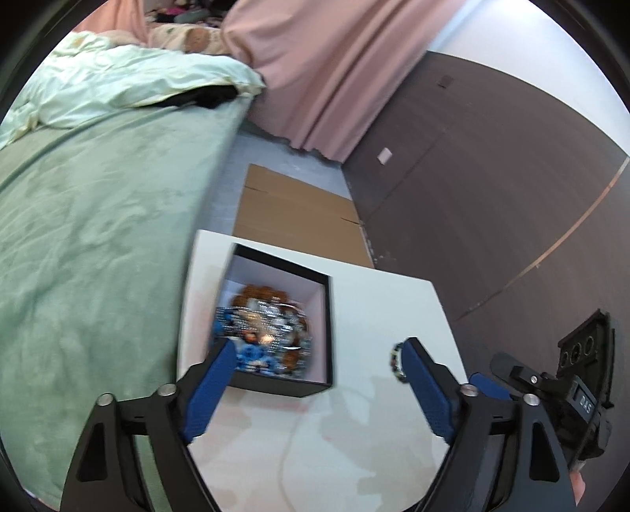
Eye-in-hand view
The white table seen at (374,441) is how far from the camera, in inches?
Approximately 8.5 in.
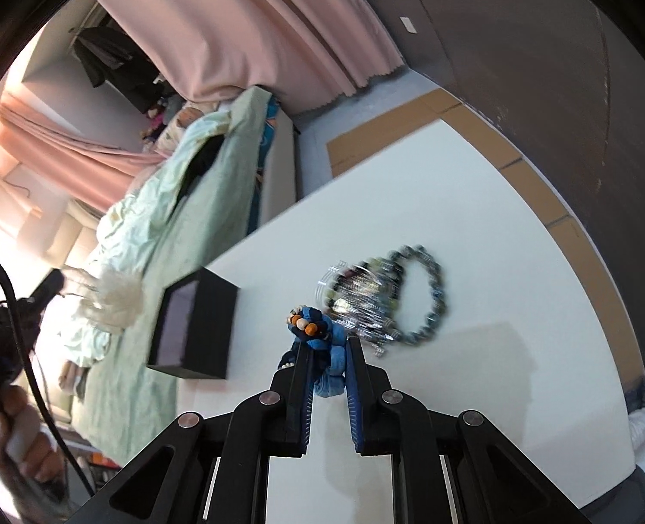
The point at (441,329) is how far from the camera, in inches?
Approximately 6.1 in.
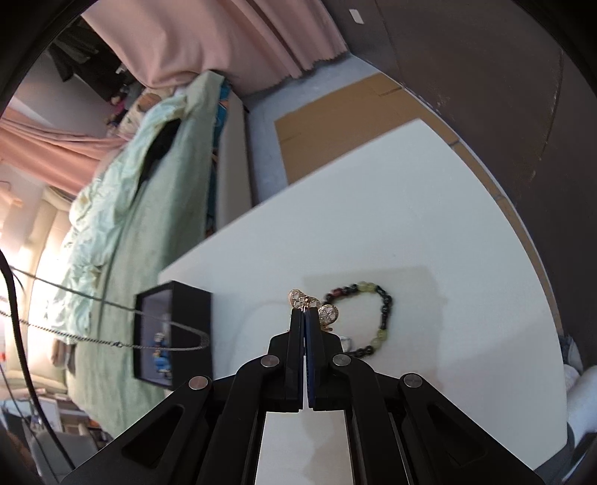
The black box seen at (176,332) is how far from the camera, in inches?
Approximately 7.5 in.
